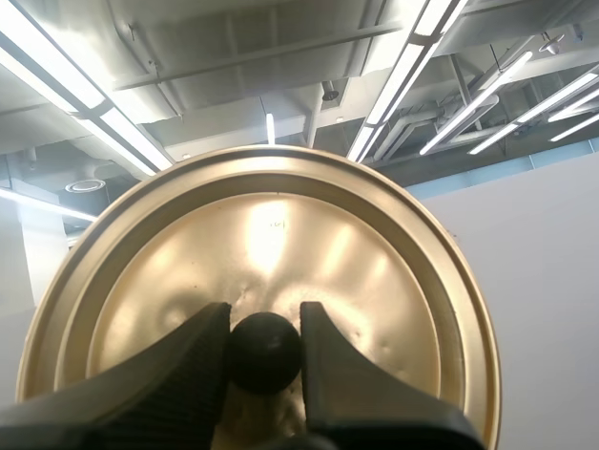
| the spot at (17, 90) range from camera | 188.0cm |
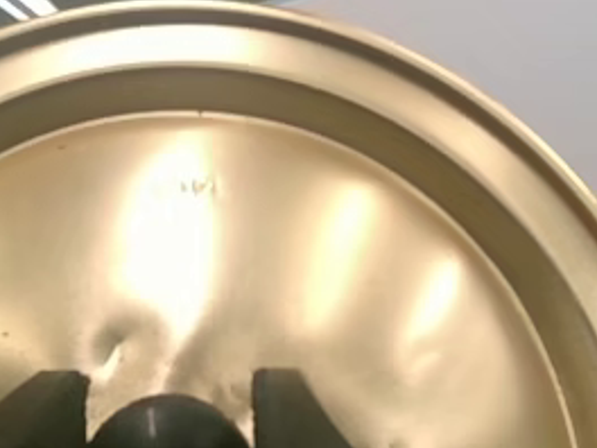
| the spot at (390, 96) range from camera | 14.8cm |
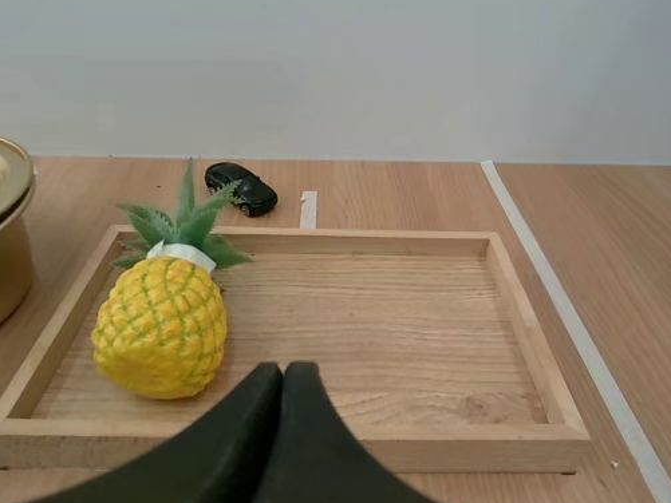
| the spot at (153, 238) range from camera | 28.8cm |
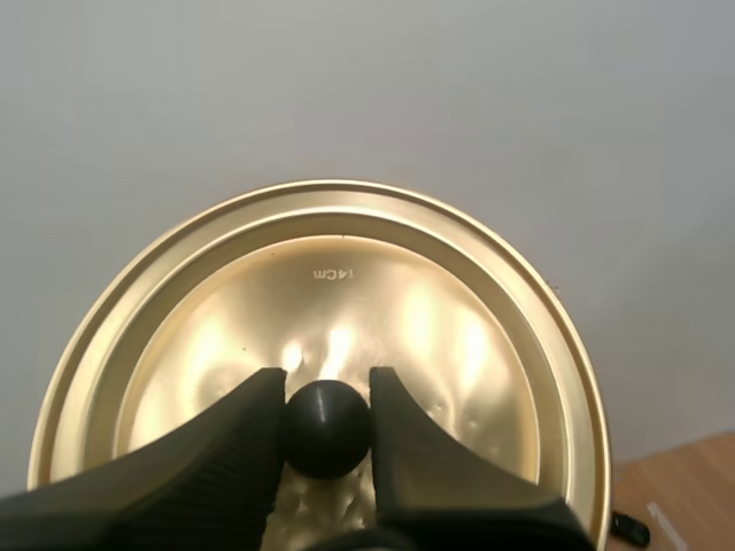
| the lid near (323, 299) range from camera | 15.0cm |
